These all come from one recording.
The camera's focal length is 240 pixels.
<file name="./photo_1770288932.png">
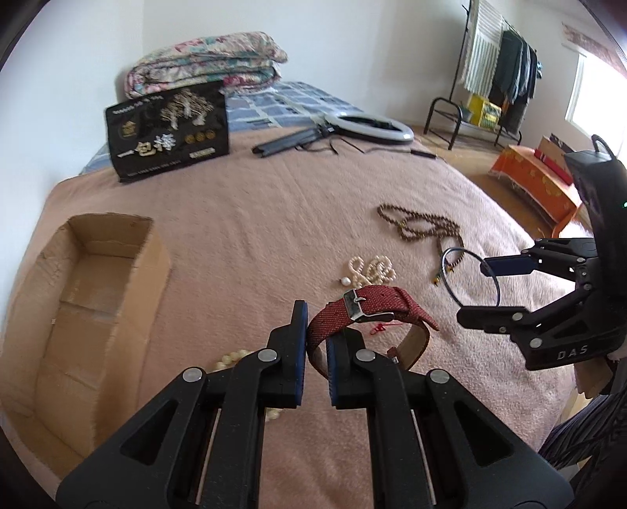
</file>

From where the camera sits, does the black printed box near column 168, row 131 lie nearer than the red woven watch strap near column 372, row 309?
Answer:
no
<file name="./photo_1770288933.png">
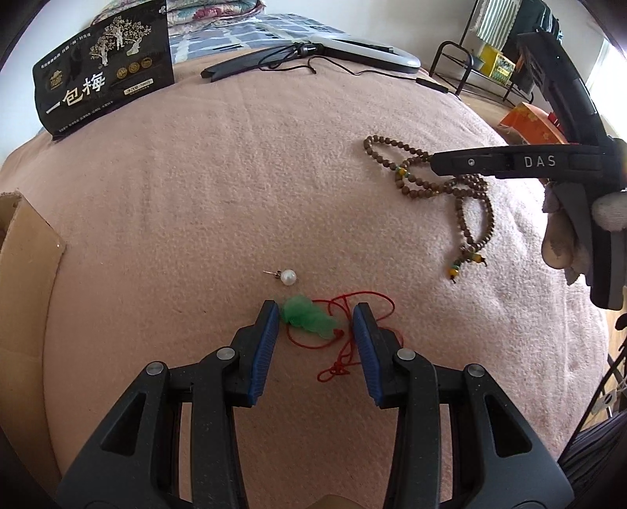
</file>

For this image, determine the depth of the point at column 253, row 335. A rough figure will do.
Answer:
Looks like 87 millimetres.
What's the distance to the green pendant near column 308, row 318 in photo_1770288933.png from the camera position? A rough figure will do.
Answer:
Estimated at 118 millimetres.
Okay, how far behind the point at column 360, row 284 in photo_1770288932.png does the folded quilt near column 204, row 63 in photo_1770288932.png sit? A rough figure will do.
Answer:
Depth difference is 483 millimetres.
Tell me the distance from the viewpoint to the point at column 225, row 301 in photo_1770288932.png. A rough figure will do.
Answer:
It's 213 millimetres away.
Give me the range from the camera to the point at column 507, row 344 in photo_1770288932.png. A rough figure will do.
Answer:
194 millimetres from the camera.
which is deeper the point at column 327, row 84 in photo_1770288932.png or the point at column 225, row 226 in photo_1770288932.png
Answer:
That would be the point at column 327, row 84 in photo_1770288932.png.
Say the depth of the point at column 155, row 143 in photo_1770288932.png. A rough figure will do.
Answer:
Looks like 329 millimetres.
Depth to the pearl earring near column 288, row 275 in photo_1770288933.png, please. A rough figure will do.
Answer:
The pearl earring near column 288, row 275 in photo_1770288933.png sits about 127 millimetres away.
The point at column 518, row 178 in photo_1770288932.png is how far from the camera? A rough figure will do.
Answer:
Roughly 1145 millimetres from the viewpoint.
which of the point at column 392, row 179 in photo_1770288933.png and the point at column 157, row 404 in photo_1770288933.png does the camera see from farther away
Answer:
That would be the point at column 392, row 179 in photo_1770288933.png.
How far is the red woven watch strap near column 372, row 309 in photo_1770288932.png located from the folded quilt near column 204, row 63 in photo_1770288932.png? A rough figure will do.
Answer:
They're about 1134 millimetres apart.
